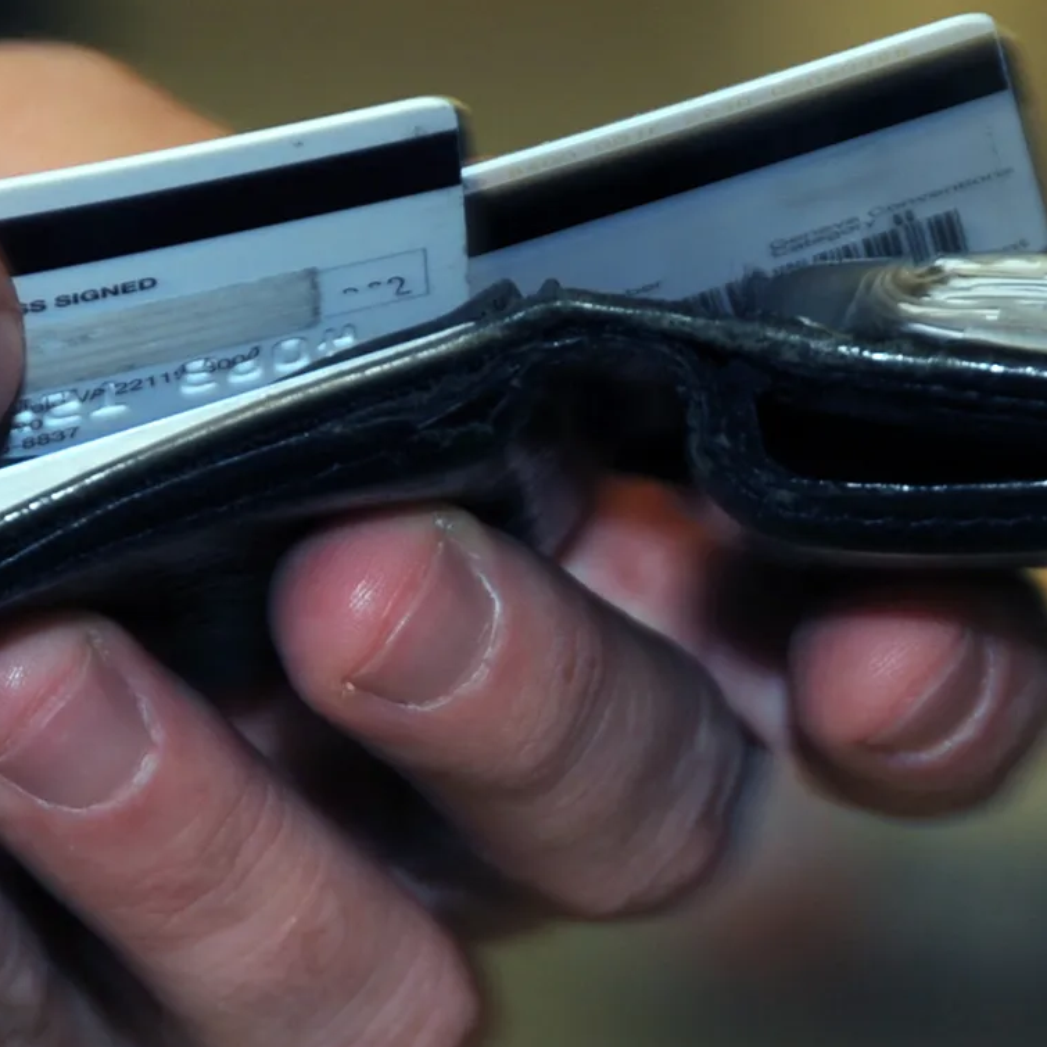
the surface at (637, 688) vs the white credit card at pixel (193, 290) nearer = white credit card at pixel (193, 290)
real distance the white credit card at pixel (193, 290) to the black magnetic stripe on card at pixel (728, 147) (centimetres) = 4.1
nearest to cam (the surface at (280, 429)|the barcode on card at pixel (863, 248)) = surface at (280, 429)
depth reading for the surface at (818, 186) (centimetres) = 23.8
estimated 3D distance, the surface at (117, 304) to the barcode on card at pixel (863, 248) (centimetres) = 5.8
